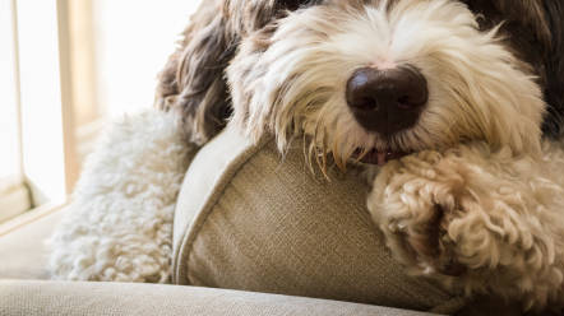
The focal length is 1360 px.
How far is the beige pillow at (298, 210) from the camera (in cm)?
66.3
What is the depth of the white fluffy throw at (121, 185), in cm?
72.0
